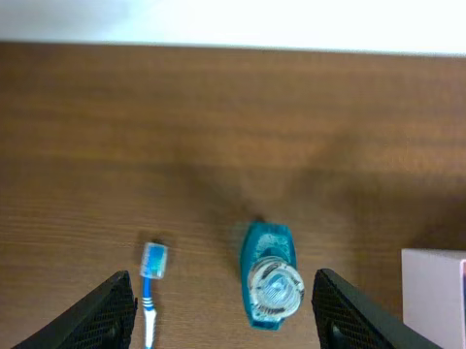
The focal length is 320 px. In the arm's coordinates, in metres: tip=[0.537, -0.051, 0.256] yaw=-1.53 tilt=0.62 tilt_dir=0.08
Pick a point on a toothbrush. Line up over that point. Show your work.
Toothbrush: pixel (155, 251)
Where the gripper would land: (230, 243)
Gap right in the image ~ -0.082 m
Gap up in the image ~ -0.011 m
Image right, in the arm's axes = (cos(yaw), sin(yaw)) = (cos(-1.53), sin(-1.53)) = (0.041, -0.999)
Image up, in the arm's axes = (-sin(yaw), cos(yaw)) = (0.999, 0.041)
Move = gap right * image right + gap up * image up = -0.082 * (0.041, -0.999) + (-0.011) * (0.999, 0.041) = (-0.014, 0.081) m
Goal = tip + move = (0.537, -0.051) + (-0.014, 0.081) = (0.523, 0.030) m
Distance to move = sqrt((-0.014)**2 + 0.081**2) = 0.082 m
Lined up before moving (within 0.02 m)? 0.082 >= 0.02, so no
